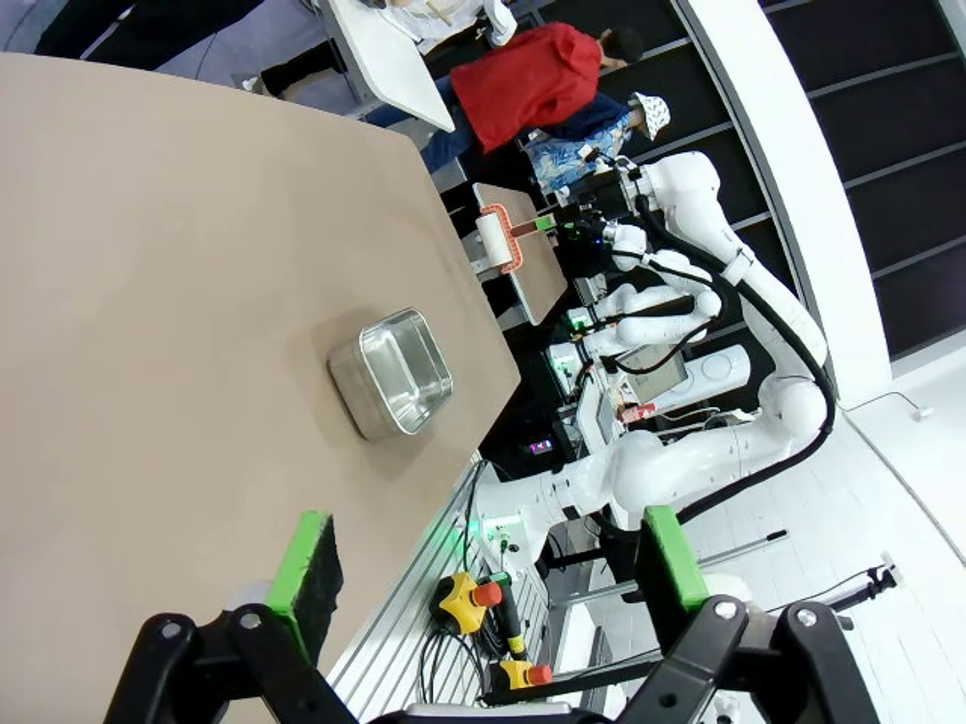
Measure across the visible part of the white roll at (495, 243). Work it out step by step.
True span ~ 10.3 cm
Edge pixels: (485, 214), (502, 264)
Apparent span = sqrt((502 - 485)**2 + (264 - 214)**2) = 53 px
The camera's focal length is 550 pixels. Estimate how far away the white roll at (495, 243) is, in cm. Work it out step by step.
Depth = focal length * true span / apparent span = 550 * 10.3 / 53 = 106.9 cm
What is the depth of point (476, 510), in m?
1.084
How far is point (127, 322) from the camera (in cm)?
35.4
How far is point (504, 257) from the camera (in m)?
1.039
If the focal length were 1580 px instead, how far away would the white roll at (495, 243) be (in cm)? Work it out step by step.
Depth = focal length * true span / apparent span = 1580 * 10.3 / 53 = 307.1 cm
